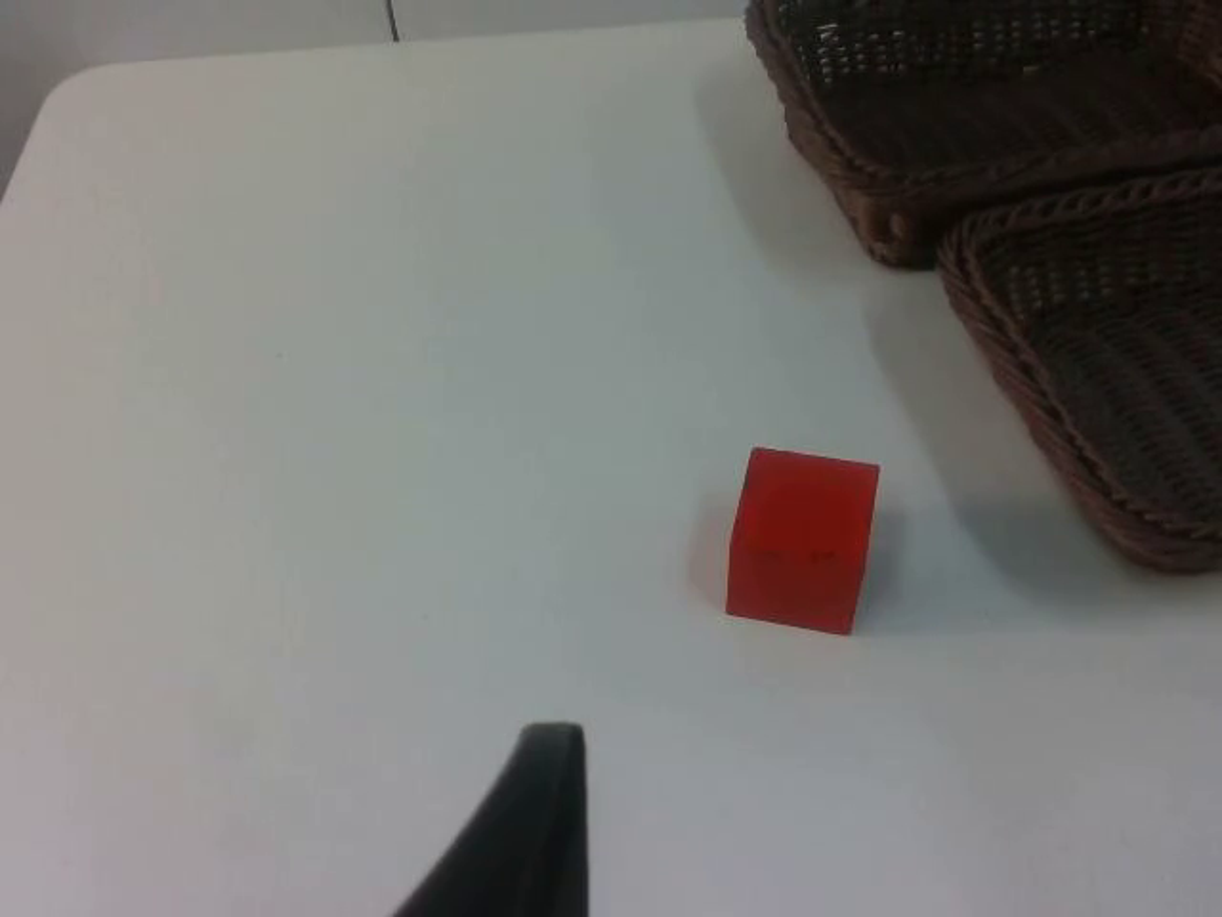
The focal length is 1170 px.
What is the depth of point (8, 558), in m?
0.493
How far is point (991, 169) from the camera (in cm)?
51.9
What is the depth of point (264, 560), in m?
0.488
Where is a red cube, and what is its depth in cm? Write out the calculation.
Location: (799, 543)
Endpoints: (787, 623), (813, 457)
Size in pixels = sqrt((813 - 787)**2 + (623 - 457)**2) = 168 px
Real size ~ 6.5 cm
Depth = focal length * real size / size in pixels = 1170 * 6.5 / 168 = 45.3 cm
